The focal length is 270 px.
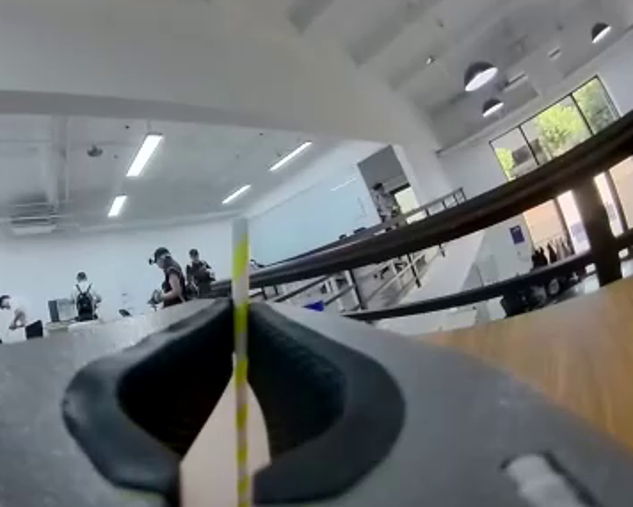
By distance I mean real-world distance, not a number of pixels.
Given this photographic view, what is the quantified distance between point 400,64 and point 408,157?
1.691m

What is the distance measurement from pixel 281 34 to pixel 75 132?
3.146 meters

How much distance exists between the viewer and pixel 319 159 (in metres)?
5.573

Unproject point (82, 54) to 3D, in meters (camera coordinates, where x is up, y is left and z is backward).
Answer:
(1.103, 1.319, -0.869)

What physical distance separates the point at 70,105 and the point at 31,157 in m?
3.140

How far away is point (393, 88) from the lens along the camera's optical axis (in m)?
4.401

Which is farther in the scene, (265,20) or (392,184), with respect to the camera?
(392,184)

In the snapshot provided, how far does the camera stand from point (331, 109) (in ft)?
9.355

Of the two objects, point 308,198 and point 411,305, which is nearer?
point 411,305

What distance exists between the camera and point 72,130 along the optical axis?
235.5 cm

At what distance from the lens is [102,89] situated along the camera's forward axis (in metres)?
0.985

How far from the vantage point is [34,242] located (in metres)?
3.418

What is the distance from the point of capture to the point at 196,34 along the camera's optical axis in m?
1.548

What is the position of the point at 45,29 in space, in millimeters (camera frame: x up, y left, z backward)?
(1227, 1525, -660)

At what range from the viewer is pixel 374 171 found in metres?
5.469

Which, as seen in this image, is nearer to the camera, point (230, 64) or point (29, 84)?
point (29, 84)

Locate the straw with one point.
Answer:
(242, 397)

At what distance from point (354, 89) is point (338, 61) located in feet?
1.689
